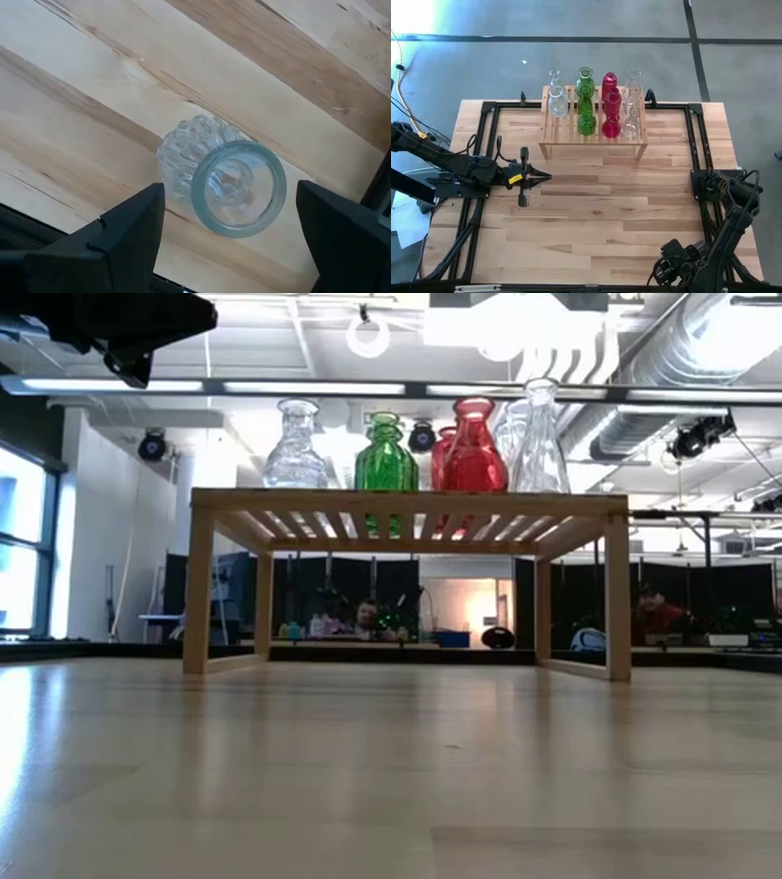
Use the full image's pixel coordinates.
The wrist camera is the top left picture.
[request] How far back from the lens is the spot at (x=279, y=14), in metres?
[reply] ~0.22 metres
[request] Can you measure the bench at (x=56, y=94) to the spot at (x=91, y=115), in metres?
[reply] ~0.03 metres
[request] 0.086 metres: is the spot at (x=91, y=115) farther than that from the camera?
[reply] yes
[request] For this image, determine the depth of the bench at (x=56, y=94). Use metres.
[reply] ~0.19 metres
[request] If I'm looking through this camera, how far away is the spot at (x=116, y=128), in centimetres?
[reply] ~20 centimetres
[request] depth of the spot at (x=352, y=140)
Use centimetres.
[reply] ~24 centimetres
